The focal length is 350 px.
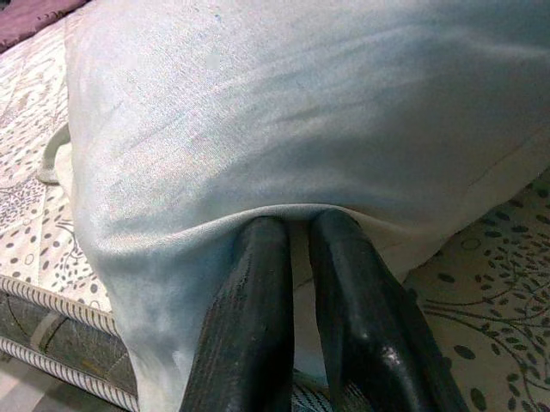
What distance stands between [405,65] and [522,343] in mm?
138

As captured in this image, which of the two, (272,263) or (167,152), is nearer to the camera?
(272,263)

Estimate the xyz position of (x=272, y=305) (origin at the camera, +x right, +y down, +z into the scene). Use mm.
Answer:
(-1, 18, 61)

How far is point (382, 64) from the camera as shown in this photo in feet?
0.299

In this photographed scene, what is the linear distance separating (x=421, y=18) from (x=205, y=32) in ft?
0.200

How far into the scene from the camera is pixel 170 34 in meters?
0.113

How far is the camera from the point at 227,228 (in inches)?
3.45

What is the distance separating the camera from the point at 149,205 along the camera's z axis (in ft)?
0.317

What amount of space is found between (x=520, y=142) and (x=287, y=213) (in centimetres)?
9.0

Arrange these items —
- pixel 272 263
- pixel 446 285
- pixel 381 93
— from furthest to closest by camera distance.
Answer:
1. pixel 446 285
2. pixel 381 93
3. pixel 272 263

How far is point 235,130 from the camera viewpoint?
9.2 centimetres

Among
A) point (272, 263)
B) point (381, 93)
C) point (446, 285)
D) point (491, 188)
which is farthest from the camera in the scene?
point (446, 285)

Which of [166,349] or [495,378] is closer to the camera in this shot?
[166,349]

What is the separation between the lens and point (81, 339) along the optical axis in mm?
228

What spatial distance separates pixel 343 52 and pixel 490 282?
143 millimetres

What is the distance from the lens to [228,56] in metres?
0.099

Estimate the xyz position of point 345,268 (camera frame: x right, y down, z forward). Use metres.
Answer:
(0.013, 0.013, 0.070)

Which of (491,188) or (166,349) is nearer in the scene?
(166,349)

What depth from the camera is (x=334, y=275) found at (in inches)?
2.79

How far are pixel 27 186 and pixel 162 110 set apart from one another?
1.153 feet

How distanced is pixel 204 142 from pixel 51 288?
0.774 feet

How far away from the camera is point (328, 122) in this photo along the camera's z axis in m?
0.091

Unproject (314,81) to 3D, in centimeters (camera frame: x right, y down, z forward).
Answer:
(0.9, -3.2, 9.1)
